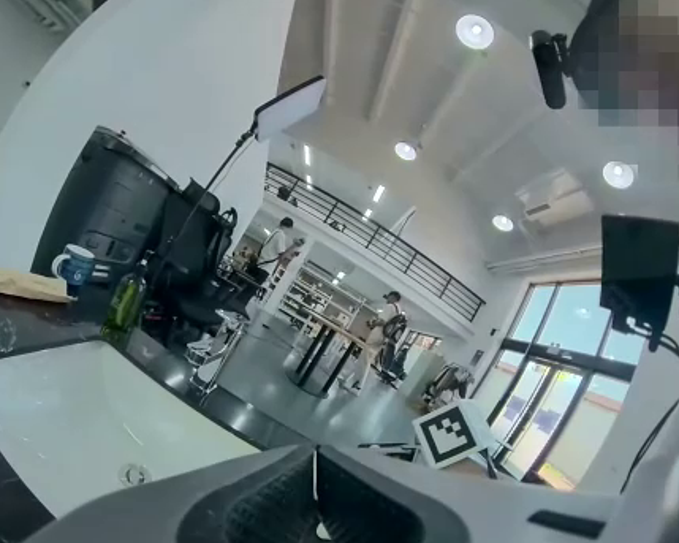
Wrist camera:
Check which of pixel column 318, row 243 and pixel column 130, row 257 is farther from the camera. Answer in a sentence.

I think pixel column 318, row 243.

Do you think pixel column 108, row 358 or pixel column 301, row 396 is closer to the camera? Answer in a sentence.

Pixel column 108, row 358 is nearer the lens.

Along the viewing direction, how far away is pixel column 507, row 243? Tell me briefly.

Maybe 6.09 meters.

Pixel column 189, row 464 — depth? Tell me briefly.

Roughly 0.30 meters from the viewpoint.

What distance is pixel column 391, row 187 from the camera at? Tell me briefly.

About 6.42 meters from the camera.

how far is pixel column 130, row 257 from pixel column 189, row 464 in real life
Answer in a sentence.

It comes to 1.33 meters.

